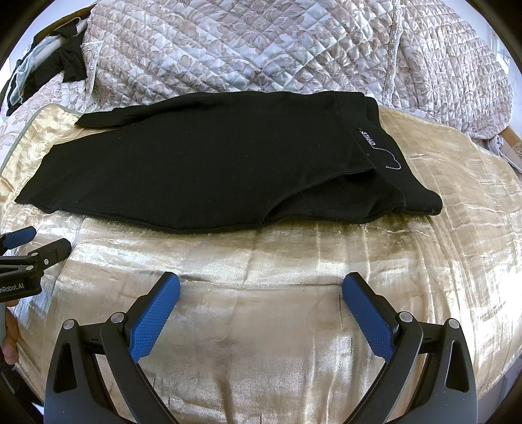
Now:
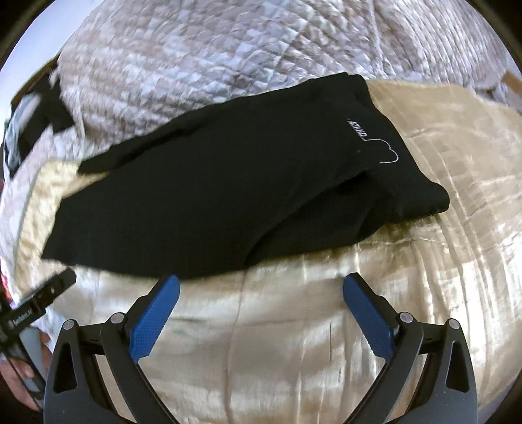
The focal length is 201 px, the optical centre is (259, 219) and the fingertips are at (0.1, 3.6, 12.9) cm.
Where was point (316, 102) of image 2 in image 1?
[329, 110]
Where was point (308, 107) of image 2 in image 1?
[324, 112]
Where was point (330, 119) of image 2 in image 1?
[343, 125]
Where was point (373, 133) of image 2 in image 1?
[380, 144]
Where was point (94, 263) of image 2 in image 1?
[78, 211]
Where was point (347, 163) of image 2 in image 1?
[357, 161]
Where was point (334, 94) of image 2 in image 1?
[347, 107]
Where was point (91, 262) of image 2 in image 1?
[74, 210]
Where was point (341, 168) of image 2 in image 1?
[351, 163]
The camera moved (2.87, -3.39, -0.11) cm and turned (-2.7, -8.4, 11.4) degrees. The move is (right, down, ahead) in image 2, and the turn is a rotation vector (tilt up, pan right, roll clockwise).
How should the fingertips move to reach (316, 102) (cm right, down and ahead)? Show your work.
Match in image 1: (329, 110)
Lens distortion: too large to triangulate
Depth ≈ 20.7 cm
Right of the camera ≈ 6.9 cm
Down from the camera ≈ -14.1 cm
Offset = (right, down, depth) − fingertips = (6.9, -14.1, 20.7) − (0.1, 3.6, 12.9) = (6.8, -17.7, 7.8) cm
Would the fingertips close on that exact spot? no
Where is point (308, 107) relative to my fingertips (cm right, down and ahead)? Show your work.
Match in image 1: (324, 112)
Lens distortion: too large to triangulate
Depth ≈ 20.6 cm
Right of the camera ≈ 5.7 cm
Down from the camera ≈ -13.2 cm
Offset = (right, down, depth) − fingertips = (5.7, -13.2, 20.6) − (0.1, 3.6, 12.9) = (5.6, -16.8, 7.7) cm
Would the fingertips close on that exact spot? no
